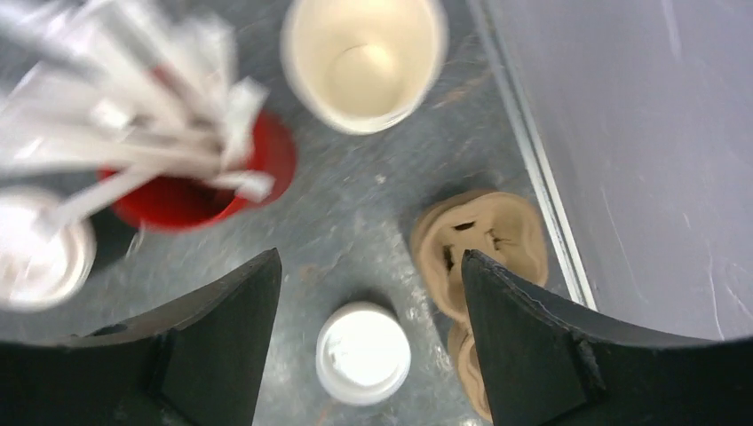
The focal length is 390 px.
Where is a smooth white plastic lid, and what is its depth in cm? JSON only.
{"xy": [361, 343], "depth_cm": 36.9}
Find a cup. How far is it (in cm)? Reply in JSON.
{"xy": [375, 86], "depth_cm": 32.8}
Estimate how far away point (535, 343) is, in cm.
8.3
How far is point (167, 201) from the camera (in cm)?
28.0
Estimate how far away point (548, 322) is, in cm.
7.8
